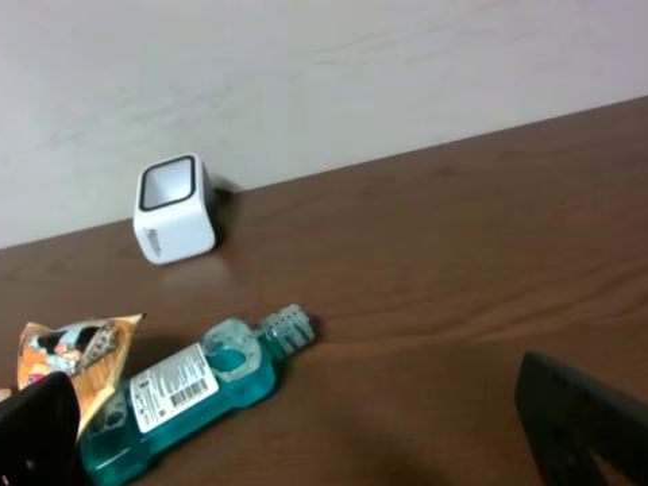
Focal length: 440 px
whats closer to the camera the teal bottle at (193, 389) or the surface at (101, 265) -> the teal bottle at (193, 389)
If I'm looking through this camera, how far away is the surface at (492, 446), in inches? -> about 9.7 inches
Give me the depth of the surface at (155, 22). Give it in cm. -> about 50.0 centimeters
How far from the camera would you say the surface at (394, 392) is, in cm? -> about 28.9 centimeters
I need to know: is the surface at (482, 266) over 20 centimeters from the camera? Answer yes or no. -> yes
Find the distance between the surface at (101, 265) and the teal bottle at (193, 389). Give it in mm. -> about 339 millimeters
